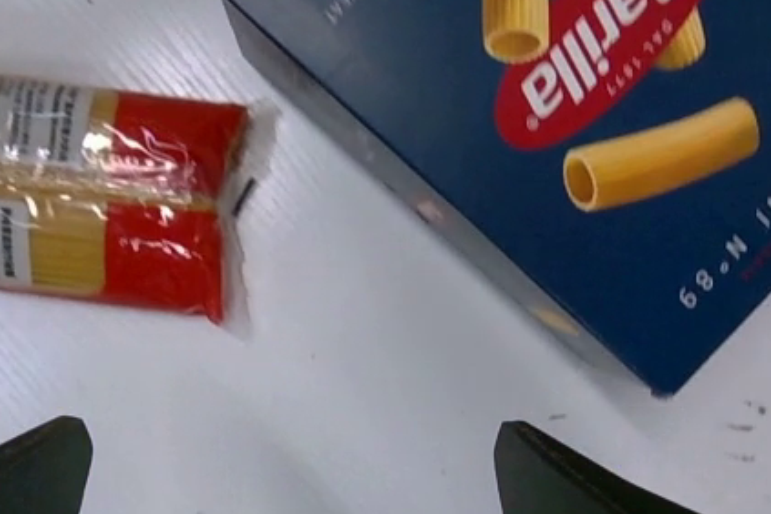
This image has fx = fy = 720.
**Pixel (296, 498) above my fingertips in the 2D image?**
no

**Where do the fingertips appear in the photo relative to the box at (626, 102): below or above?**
below

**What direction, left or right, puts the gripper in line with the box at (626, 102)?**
right

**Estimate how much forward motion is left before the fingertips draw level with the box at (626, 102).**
around 11.3 cm

